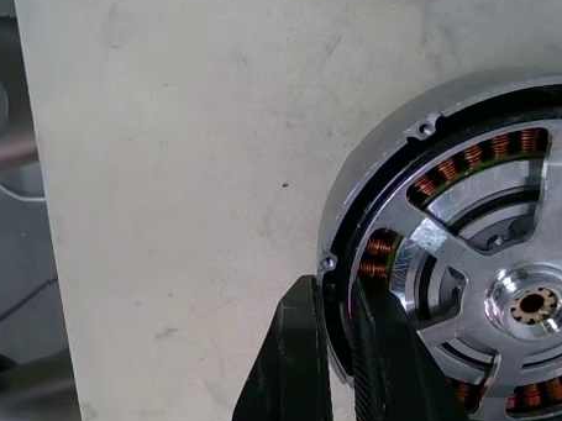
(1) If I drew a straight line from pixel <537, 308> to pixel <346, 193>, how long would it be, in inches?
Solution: 1.8 in
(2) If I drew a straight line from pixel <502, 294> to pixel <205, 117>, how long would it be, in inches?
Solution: 3.7 in
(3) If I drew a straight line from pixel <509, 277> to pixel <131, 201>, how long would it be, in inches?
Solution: 4.3 in
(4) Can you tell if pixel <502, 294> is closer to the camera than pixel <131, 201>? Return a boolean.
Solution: true
